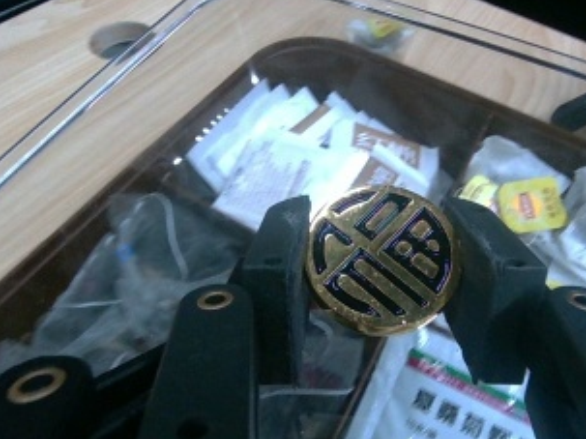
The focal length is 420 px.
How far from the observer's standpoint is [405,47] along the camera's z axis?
33.9 cm

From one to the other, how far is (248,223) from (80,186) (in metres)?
0.12

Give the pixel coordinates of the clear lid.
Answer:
(219,45)

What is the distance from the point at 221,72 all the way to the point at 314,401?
254mm

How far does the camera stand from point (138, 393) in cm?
7.0

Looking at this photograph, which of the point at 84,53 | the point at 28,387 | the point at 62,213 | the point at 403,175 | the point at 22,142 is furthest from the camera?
the point at 84,53

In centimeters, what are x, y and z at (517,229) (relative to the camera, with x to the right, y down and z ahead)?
(11.2, 0.5, 19.9)

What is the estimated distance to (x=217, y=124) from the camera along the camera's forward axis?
0.731 feet

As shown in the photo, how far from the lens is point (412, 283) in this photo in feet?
0.28

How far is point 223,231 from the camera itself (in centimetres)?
19.0

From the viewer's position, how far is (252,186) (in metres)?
0.22

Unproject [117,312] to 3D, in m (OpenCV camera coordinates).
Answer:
(-0.067, 0.036, 0.169)

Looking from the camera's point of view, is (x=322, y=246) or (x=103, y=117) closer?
(x=322, y=246)

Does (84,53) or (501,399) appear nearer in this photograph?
(501,399)

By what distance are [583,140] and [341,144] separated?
0.413 ft

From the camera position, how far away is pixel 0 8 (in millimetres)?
702

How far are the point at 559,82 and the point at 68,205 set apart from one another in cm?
36.5

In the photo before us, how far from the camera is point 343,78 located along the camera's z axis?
25.2 centimetres
